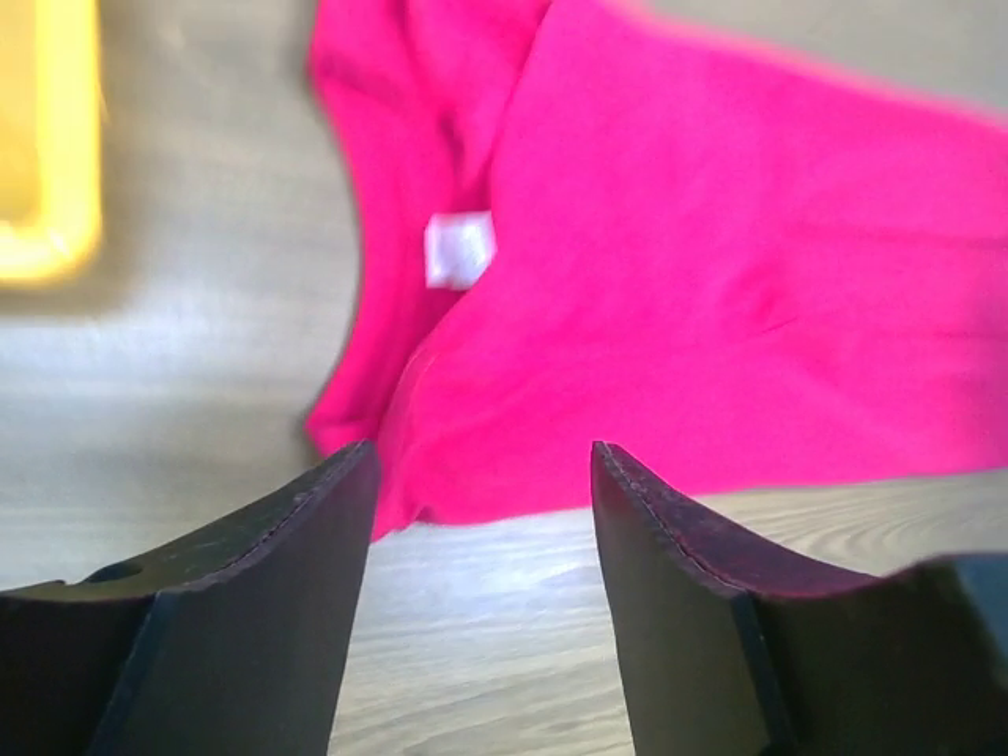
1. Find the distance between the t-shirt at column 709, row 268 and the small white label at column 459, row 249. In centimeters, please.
14.5cm
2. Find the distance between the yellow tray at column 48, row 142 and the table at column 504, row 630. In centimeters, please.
24.6cm
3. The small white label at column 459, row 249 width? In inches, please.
1.2in
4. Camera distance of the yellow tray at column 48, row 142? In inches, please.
6.1in
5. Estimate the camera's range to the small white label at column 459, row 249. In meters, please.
0.257m
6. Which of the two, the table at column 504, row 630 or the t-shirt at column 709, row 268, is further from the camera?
The t-shirt
